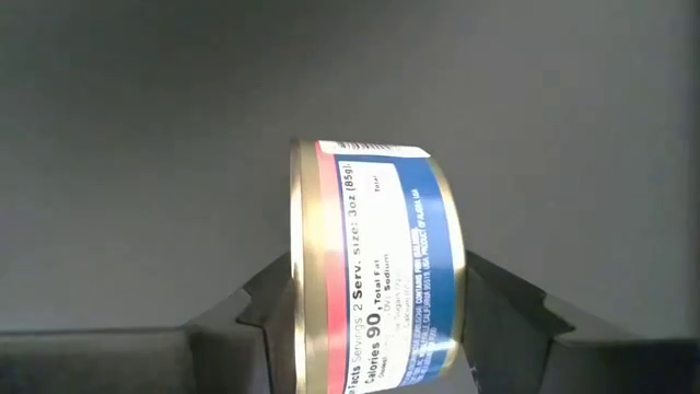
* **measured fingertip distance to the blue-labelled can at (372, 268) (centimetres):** 3
